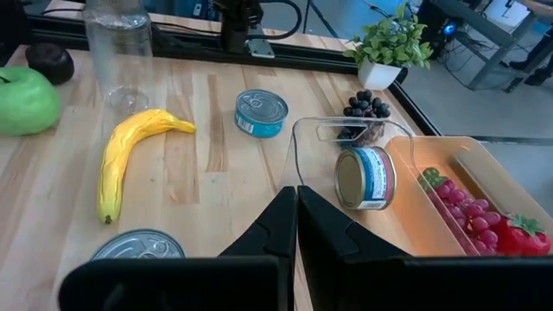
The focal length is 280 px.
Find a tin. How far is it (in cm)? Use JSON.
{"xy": [262, 108], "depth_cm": 45.0}
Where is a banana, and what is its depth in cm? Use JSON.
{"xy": [154, 121], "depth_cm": 38.1}
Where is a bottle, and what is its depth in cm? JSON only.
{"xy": [117, 22], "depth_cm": 32.2}
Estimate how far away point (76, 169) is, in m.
0.33
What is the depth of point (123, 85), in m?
0.39
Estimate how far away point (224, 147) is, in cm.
41.6
